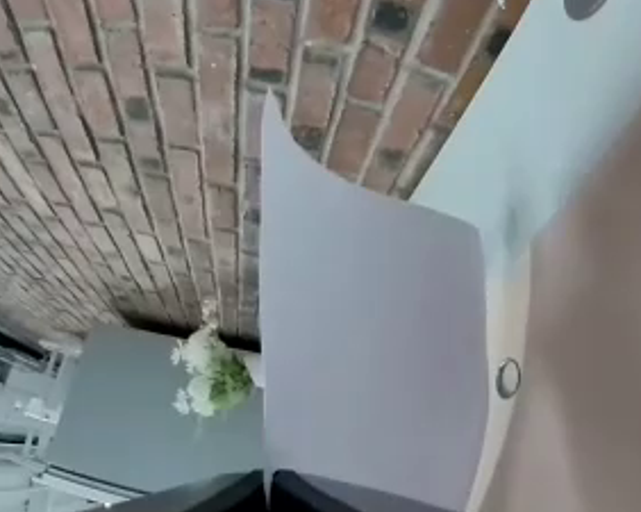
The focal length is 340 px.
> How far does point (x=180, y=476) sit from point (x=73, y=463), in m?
about 0.337 meters
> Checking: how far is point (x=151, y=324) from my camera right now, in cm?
about 116.5 centimeters
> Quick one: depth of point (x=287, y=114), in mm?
about 432 millimeters
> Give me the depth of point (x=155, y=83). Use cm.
about 39.3 centimeters
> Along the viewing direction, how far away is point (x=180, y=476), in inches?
about 31.9 inches
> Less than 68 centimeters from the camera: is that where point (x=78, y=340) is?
no
